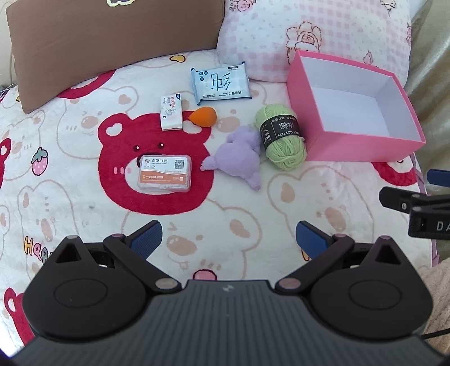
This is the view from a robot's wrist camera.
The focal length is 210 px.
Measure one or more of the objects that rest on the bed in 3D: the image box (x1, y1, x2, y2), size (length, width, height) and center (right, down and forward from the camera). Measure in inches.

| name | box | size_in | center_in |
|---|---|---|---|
| purple plush toy | [200, 126, 261, 191] | [4.1, 4.0, 1.0] | [1.0, -2.0, 14.3] |
| small white box | [160, 93, 183, 131] | [3.1, 1.7, 0.9] | [-4.2, -5.4, 15.4] |
| orange makeup sponge | [188, 106, 217, 127] | [2.0, 1.2, 1.0] | [-1.7, -4.9, 15.2] |
| blue wet wipes pack | [191, 62, 252, 105] | [4.6, 2.5, 1.9] | [-0.3, -8.0, 16.0] |

